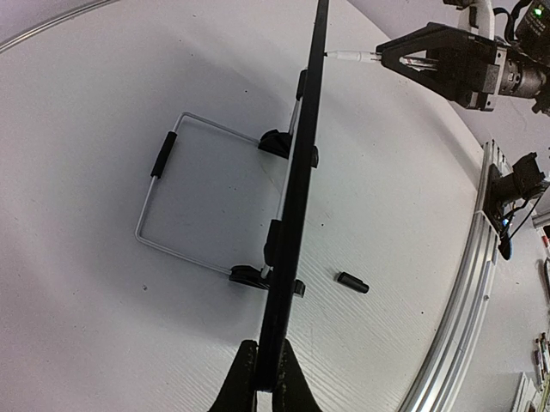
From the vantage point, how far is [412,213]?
416 millimetres

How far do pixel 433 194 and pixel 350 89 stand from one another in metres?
0.234

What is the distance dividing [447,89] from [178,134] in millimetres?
283

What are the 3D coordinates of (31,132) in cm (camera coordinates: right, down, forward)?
(-26.1, -7.5, 24.4)

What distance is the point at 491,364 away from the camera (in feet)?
1.228

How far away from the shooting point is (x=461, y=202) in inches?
19.29

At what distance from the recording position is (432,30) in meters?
0.202

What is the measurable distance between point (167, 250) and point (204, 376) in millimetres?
125

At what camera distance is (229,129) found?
340 mm

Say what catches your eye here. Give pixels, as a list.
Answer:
- wire stand (164, 215)

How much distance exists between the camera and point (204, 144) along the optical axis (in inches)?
12.67

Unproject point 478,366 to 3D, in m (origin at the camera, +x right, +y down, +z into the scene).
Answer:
(0.364, 0.286, 0.358)

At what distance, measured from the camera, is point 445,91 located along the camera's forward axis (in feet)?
0.730

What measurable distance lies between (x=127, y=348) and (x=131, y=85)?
29.2cm

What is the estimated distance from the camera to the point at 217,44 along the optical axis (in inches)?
15.42

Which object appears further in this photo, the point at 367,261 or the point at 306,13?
the point at 306,13

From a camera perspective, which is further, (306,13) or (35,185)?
(306,13)
